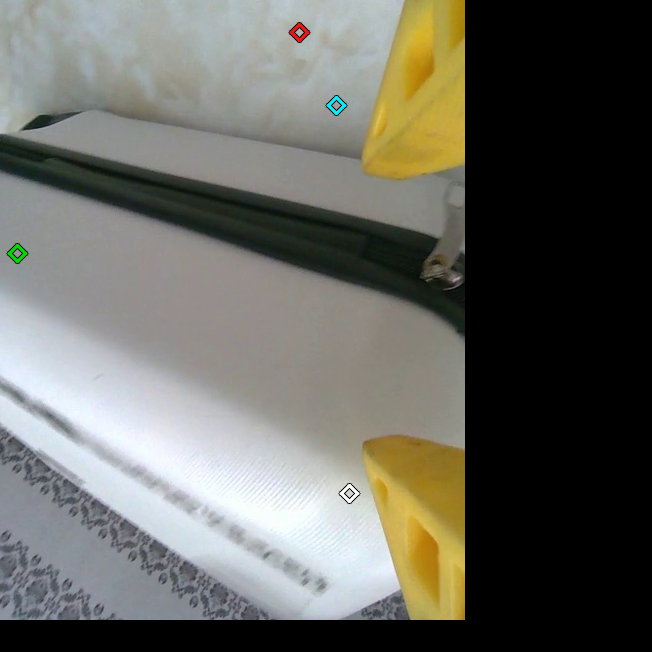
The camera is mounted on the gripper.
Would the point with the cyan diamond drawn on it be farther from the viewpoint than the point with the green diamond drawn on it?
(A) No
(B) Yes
B

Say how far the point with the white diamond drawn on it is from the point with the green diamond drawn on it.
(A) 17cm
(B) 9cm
A

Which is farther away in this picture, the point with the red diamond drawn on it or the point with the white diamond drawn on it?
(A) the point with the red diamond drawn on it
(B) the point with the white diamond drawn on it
A

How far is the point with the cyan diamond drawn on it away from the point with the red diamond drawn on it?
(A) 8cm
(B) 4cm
B

